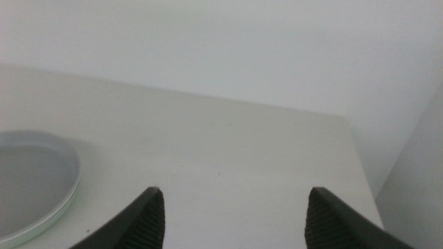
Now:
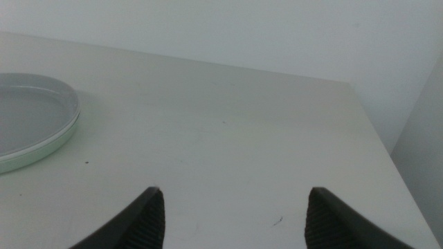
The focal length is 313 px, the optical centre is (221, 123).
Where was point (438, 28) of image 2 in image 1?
[433, 69]
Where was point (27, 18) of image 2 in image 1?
[29, 54]
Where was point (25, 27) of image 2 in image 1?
[27, 62]
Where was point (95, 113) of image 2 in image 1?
[96, 169]
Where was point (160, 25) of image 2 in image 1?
[159, 63]
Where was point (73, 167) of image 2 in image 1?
[76, 235]
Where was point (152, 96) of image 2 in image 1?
[151, 145]
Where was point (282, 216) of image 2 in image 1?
out of view
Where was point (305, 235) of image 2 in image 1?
on the gripper
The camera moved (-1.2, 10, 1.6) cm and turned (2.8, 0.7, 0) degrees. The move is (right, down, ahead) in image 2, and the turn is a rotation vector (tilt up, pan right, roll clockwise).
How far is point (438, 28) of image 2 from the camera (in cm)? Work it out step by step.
Match in image 1: (433, 69)
Lens distortion: small
With the camera's turn undone = (433, 69) rotated by (-2.8, -0.7, 0) degrees = (426, 85)
Disparity in y = 85 − 28 = 57 px
Pixels from centre = 85 − 123 = -38 px
Depth = (focal length × move down − pixels from centre × move ahead) ÷ disparity = (313 × 10 − (-38) × 1.6) ÷ 57 = (3130 − (-60.8)) ÷ 57 = 3190.8 ÷ 57 = 56.0 cm
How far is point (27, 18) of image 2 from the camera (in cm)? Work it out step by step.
Match in image 1: (29, 54)
Lens distortion: small
With the camera's turn undone = (29, 54) rotated by (-2.8, -0.7, 0) degrees = (26, 69)
Disparity in y = 69 − 18 = 51 px
Pixels from centre = 69 − 123 = -54 px
Depth = (focal length × move down − pixels from centre × move ahead) ÷ disparity = (313 × 10 − (-54) × 1.6) ÷ 51 = (3130 − (-86.4)) ÷ 51 = 3216.4 ÷ 51 = 63.1 cm
